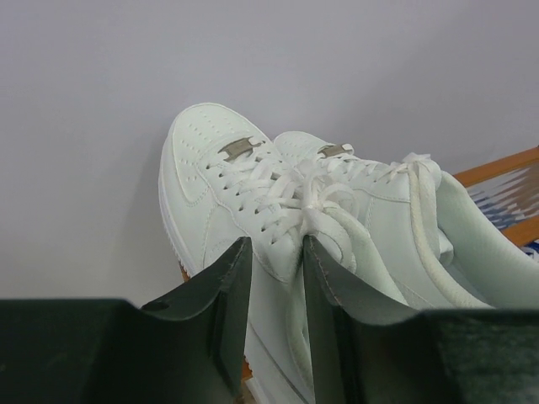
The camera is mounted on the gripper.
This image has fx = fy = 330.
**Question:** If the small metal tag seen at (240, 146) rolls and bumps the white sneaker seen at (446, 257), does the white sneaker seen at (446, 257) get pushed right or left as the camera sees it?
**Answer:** right

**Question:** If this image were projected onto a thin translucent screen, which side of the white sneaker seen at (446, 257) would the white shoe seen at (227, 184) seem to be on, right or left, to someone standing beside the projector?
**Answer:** left

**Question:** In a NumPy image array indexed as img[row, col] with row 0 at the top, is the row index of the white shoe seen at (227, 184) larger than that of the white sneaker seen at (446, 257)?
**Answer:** no

